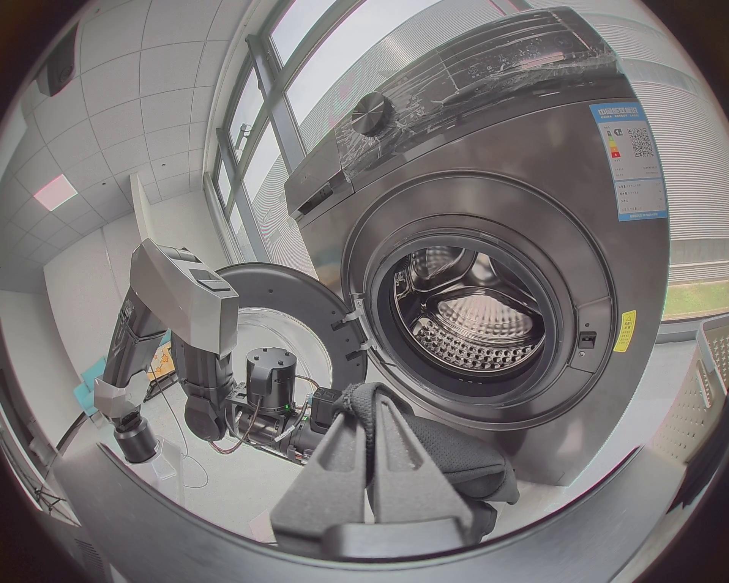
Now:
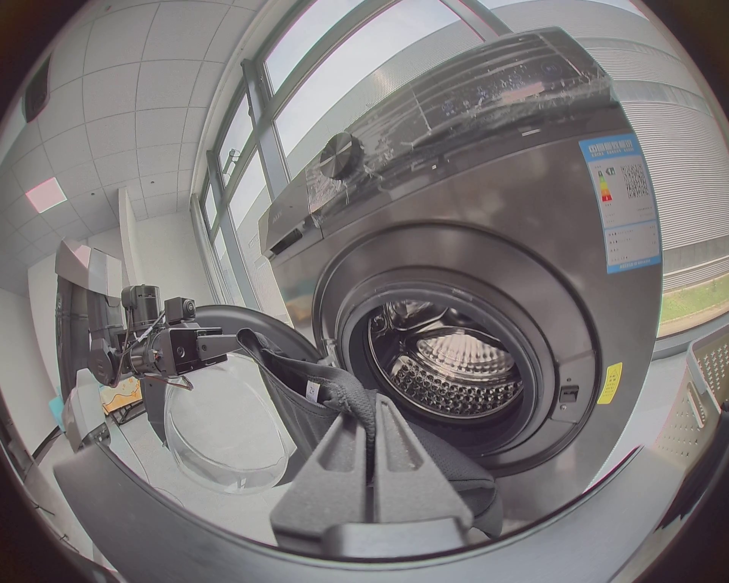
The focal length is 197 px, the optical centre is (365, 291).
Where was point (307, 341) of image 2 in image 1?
[336, 296]
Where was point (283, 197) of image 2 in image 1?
[312, 158]
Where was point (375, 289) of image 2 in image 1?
[405, 238]
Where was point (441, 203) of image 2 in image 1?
[469, 154]
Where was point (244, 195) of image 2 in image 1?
[257, 169]
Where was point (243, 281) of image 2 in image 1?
[261, 255]
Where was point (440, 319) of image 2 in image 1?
[461, 279]
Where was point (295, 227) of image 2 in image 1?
[325, 185]
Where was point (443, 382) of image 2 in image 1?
[462, 343]
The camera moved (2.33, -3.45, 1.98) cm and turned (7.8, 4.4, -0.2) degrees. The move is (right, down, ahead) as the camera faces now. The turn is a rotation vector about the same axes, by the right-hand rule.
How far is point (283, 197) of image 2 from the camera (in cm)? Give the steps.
In image 1: (312, 158)
Lens distortion: too large to triangulate
Depth ≈ 32.1 cm
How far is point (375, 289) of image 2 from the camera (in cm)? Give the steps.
In image 1: (405, 238)
Lens distortion: small
Without the rotation = (405, 238) rotated by (-7.8, -4.4, 0.2) degrees = (389, 266)
Parallax in y = 266 - 289 = -23 px
Pixels from centre = 266 - 291 = -25 px
Depth = (focal length * move down - pixels from centre * move ahead) / parallax = (197 * (-3.45) - (-25) * 1.98) / (-23) = (-679.65 - (-49.5)) / (-23) = -630.15 / (-23) = 27.4 cm
